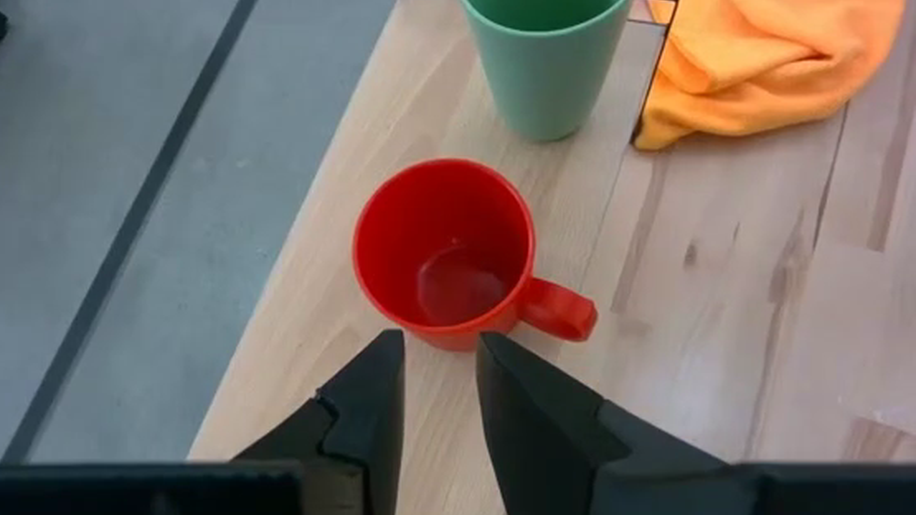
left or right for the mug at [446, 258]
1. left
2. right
2.
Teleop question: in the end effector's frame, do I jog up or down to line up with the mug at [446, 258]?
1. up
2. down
2.
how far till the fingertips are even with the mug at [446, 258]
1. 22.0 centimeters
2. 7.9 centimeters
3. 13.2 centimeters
1.
